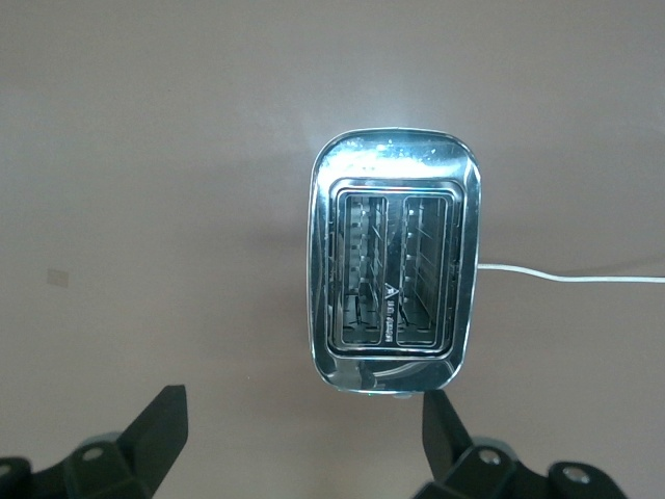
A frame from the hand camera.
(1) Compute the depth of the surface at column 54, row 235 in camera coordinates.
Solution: about 550 mm
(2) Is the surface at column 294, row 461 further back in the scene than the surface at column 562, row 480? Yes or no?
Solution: yes
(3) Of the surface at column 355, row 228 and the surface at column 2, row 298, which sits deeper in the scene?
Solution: the surface at column 2, row 298
